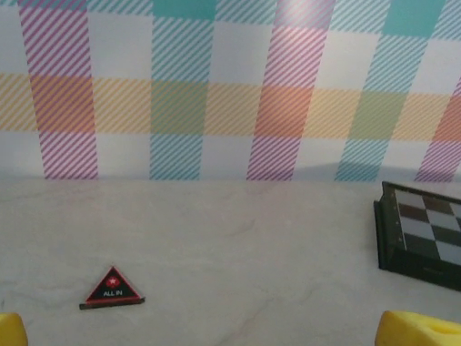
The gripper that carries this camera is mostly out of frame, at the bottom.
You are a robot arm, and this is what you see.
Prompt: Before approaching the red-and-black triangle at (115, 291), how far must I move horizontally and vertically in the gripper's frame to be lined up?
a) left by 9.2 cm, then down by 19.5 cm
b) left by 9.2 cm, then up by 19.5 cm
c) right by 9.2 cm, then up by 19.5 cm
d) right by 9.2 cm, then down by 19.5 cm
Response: a)

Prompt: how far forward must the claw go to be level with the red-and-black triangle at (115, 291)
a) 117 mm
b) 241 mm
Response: b)

